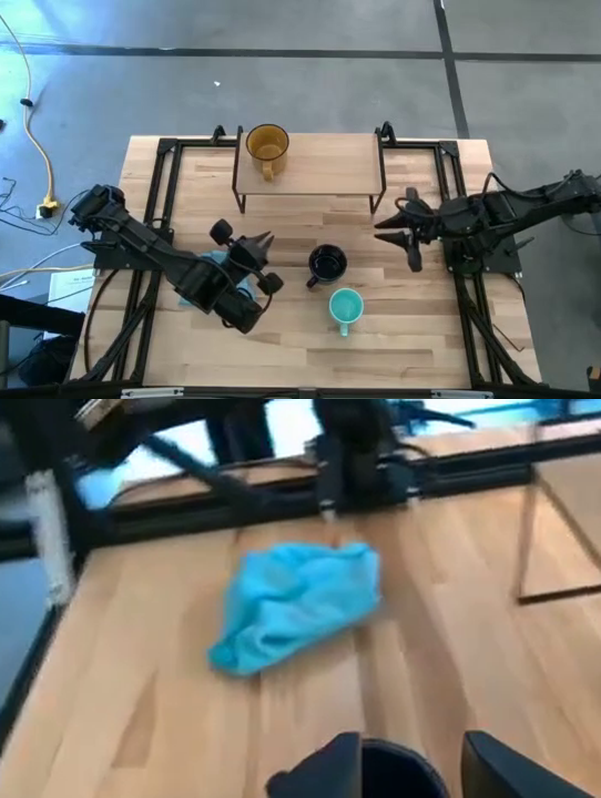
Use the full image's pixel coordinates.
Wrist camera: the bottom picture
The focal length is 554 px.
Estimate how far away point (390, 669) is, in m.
0.50
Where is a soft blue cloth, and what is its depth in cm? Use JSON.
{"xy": [296, 603], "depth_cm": 53.2}
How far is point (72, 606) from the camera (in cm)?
62.3
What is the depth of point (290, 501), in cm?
70.2
